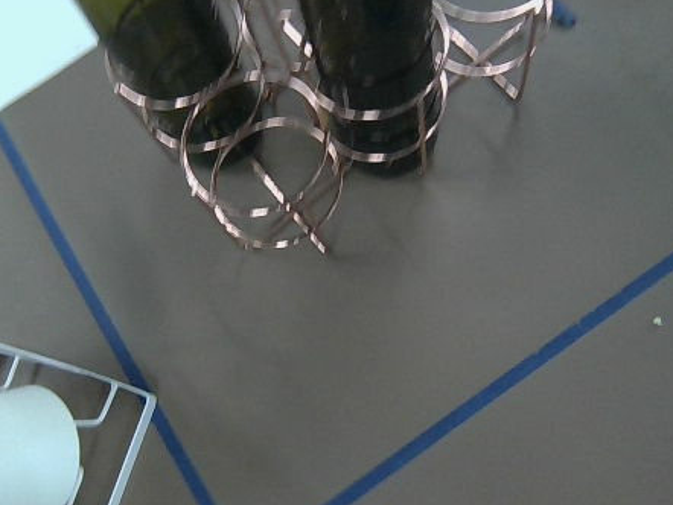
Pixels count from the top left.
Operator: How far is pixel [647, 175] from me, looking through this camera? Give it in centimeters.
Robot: Estimated at 53.9 cm.
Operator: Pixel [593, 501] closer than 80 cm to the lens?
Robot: yes
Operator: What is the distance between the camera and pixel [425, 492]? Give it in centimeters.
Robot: Roughly 46.6 cm.
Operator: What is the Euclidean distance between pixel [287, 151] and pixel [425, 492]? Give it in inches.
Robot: Close to 10.9 in.
